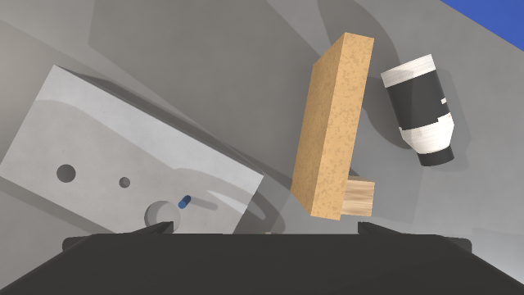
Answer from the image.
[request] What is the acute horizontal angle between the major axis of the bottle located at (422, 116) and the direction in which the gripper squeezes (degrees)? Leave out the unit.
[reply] 70
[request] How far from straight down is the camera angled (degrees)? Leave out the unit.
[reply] 4
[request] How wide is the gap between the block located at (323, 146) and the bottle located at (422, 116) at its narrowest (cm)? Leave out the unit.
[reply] 4.3
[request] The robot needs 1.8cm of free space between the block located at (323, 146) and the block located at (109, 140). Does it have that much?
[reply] Yes.
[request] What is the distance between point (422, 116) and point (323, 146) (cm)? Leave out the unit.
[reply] 12.1
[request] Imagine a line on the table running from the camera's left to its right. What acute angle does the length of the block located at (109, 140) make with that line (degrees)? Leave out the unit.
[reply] 28
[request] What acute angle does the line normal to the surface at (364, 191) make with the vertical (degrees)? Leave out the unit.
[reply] 0
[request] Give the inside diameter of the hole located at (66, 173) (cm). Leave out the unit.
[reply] 1.7
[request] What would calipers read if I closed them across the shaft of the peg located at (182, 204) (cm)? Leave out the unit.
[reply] 0.7
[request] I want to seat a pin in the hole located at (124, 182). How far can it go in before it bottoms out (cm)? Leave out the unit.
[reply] 0.8
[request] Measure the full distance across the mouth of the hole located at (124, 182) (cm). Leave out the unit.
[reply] 1.0
